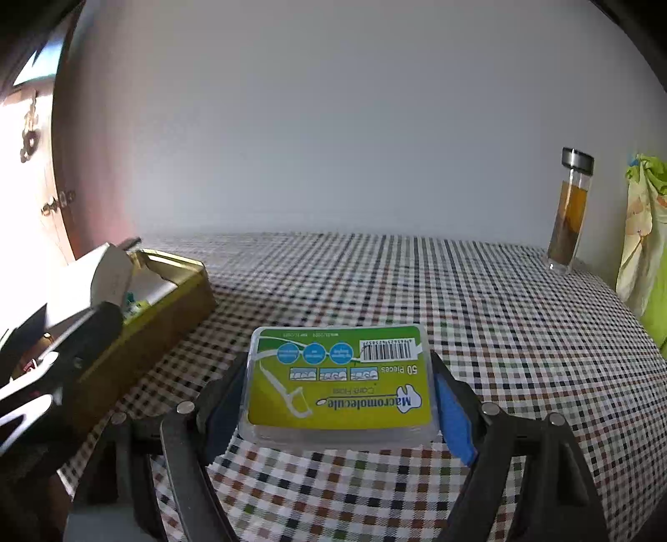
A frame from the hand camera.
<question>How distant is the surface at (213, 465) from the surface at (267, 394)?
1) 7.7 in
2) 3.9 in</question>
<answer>2)</answer>
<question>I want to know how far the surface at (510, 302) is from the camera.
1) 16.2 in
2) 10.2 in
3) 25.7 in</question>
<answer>2)</answer>
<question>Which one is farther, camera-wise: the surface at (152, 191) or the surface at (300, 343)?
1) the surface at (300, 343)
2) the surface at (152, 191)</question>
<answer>2)</answer>
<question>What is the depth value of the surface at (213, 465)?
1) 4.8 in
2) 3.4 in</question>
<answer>1)</answer>
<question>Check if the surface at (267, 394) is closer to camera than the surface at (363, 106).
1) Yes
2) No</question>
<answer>1)</answer>
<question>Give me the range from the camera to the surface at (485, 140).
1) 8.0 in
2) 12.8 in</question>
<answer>2)</answer>
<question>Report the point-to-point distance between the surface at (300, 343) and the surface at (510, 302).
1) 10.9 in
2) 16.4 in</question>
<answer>1)</answer>
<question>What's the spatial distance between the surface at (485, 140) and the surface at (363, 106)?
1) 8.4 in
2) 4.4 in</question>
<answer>1)</answer>
